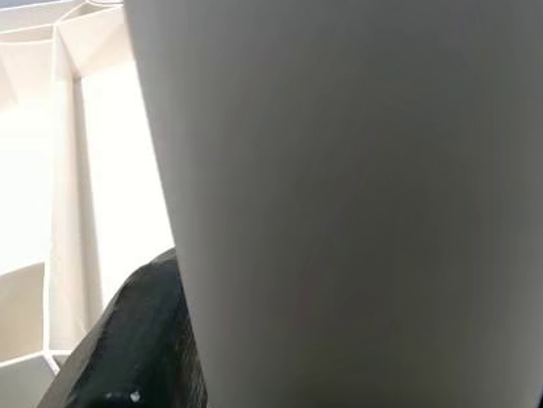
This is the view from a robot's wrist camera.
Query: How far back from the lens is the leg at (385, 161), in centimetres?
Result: 4.7 cm.
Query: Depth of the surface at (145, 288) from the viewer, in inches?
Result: 2.7 in.
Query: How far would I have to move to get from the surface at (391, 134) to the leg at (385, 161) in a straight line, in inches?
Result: 0.1 in.
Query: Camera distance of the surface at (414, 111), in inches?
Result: 1.8 in.
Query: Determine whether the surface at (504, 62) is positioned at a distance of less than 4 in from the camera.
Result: Yep.
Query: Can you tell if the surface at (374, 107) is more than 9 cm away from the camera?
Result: Nope.
